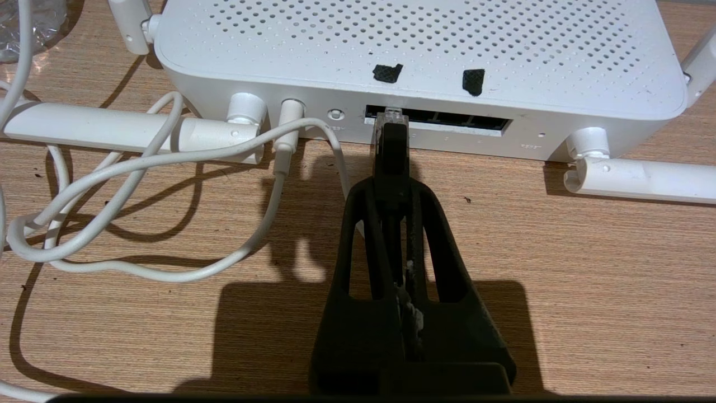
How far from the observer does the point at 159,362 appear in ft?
0.399

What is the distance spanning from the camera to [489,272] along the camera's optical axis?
0.143 meters

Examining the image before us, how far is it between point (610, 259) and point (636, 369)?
4.1cm

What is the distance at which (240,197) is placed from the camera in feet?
0.481

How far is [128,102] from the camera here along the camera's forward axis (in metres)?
0.158

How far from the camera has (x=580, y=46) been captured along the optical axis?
0.144 meters

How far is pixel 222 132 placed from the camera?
0.127 meters

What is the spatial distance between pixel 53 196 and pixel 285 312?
0.331ft

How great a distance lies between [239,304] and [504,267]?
0.333 feet

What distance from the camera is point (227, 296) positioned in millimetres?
131

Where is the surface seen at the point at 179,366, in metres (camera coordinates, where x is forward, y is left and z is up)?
(0.121, 0.059, -0.053)

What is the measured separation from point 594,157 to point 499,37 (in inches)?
2.30

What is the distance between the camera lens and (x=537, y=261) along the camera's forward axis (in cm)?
14.6

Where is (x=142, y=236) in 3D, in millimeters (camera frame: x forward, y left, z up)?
(138, 81, -11)

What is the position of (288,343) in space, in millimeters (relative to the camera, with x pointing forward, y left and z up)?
(126, 23, -47)

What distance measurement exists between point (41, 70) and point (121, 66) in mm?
34

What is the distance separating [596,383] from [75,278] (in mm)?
190

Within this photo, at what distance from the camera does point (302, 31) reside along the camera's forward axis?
0.136m
